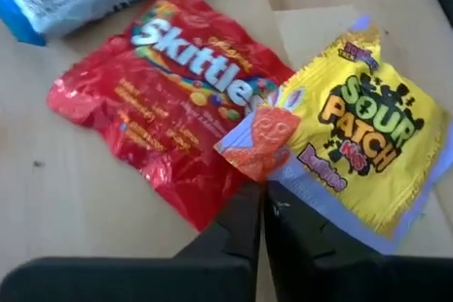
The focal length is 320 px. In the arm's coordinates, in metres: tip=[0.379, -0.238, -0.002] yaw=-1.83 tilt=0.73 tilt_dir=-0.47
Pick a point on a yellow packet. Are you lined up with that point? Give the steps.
Yellow packet: pixel (342, 135)
Going straight down, the gripper lands at: (260, 199)
Offset right in the picture ≈ 0.028 m
Offset up in the picture ≈ 0.022 m
Picture right, in the arm's axes = (cos(yaw), sin(yaw)) = (cos(-1.83), sin(-1.83)) = (-0.256, -0.967)
Picture up, in the arm's axes = (-sin(yaw), cos(yaw)) = (0.967, -0.256)
Move = offset right · picture right + offset up · picture up = 0.028 · (-0.256, -0.967) + 0.022 · (0.967, -0.256) = (0.014, -0.033) m
Target = tip + move = (0.379, -0.238) + (0.014, -0.033) = (0.393, -0.271) m
Length of the move = √(0.014² + (-0.033)²) = 0.036 m
Lined up (within 0.02 m)? 0.036 ≥ 0.02, so no
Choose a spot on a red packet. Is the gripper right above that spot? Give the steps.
Red packet: pixel (165, 90)
Going straight down, the gripper lands at: (260, 199)
Offset right in the picture ≈ -0.036 m
Offset up in the picture ≈ 0.035 m
Picture right, in the arm's axes = (cos(yaw), sin(yaw)) = (cos(-1.83), sin(-1.83)) = (-0.256, -0.967)
Picture up, in the arm's axes = (-sin(yaw), cos(yaw)) = (0.967, -0.256)
Move = offset right · picture right + offset up · picture up = -0.036 · (-0.256, -0.967) + 0.035 · (0.967, -0.256) = (0.043, 0.026) m
Target = tip + move = (0.379, -0.238) + (0.043, 0.026) = (0.422, -0.212) m
Length of the move = √(0.043² + 0.026²) = 0.050 m
Lined up (within 0.02 m)? 0.050 ≥ 0.02, so no
